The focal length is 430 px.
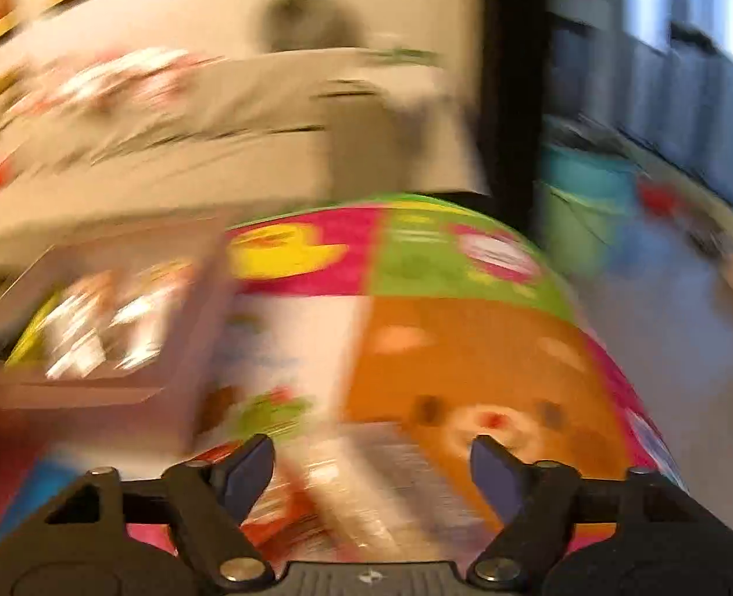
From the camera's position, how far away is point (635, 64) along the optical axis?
2.731m

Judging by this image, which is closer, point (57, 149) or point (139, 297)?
point (139, 297)

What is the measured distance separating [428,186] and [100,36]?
1.712m

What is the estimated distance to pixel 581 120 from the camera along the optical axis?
10.852 feet

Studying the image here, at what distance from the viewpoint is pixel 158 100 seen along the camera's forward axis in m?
1.329

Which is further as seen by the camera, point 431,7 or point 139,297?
point 431,7

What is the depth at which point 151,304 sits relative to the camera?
296 millimetres

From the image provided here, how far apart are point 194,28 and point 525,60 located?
48.66 inches

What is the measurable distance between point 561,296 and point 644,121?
346.4cm

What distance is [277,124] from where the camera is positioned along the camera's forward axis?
1.362 m

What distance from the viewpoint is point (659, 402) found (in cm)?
95.3

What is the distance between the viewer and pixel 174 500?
0.073 meters

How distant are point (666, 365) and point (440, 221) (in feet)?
3.432

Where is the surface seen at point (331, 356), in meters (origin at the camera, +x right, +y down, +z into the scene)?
(-0.024, 0.041, 0.300)

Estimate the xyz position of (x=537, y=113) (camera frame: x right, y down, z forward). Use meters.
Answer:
(0.507, -0.564, 1.150)

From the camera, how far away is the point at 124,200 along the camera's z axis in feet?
3.078

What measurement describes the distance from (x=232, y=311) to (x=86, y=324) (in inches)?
4.81

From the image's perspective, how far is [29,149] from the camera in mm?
1433

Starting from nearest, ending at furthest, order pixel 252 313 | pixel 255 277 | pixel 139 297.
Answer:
pixel 139 297, pixel 252 313, pixel 255 277

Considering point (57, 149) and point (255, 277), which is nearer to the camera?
point (255, 277)

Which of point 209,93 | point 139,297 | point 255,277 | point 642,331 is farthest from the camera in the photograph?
point 209,93

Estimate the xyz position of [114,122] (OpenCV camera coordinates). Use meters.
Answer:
(-0.965, -0.702, 1.378)

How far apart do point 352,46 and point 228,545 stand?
5.451 ft
